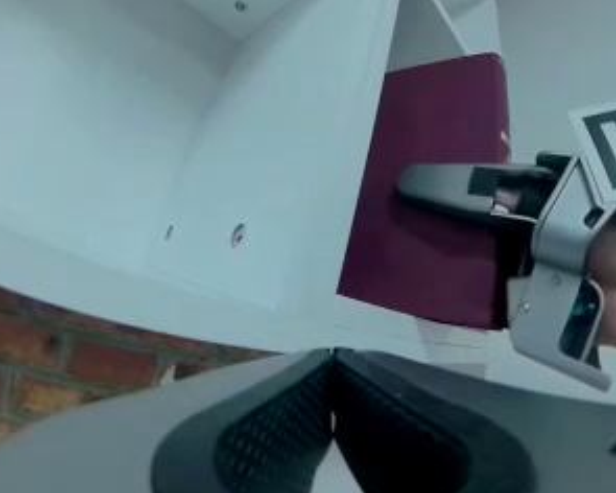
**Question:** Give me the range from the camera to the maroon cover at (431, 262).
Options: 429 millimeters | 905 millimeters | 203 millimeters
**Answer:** 203 millimeters

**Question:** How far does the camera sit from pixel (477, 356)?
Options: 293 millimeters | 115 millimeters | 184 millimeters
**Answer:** 293 millimeters

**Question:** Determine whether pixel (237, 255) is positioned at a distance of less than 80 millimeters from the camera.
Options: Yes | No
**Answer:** No

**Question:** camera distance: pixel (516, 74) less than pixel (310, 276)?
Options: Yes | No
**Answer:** No

